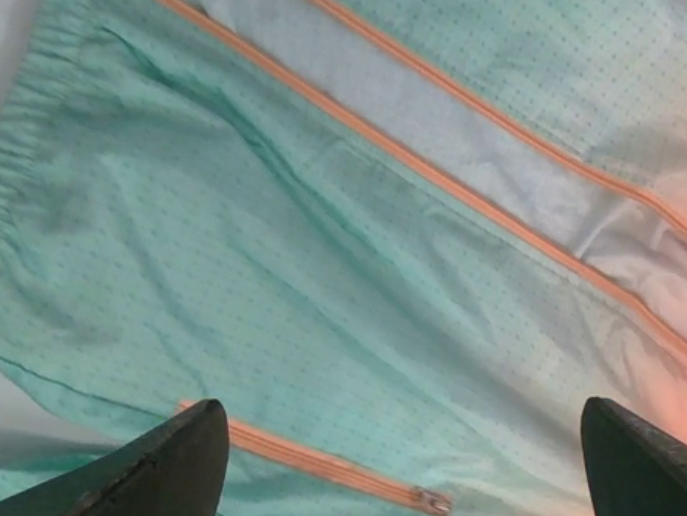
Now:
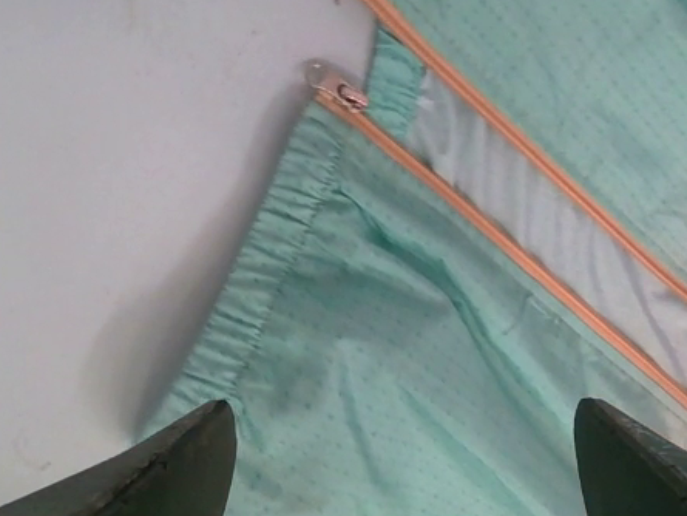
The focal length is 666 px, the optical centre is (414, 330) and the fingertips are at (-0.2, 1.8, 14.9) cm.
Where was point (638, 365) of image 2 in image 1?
[492, 218]
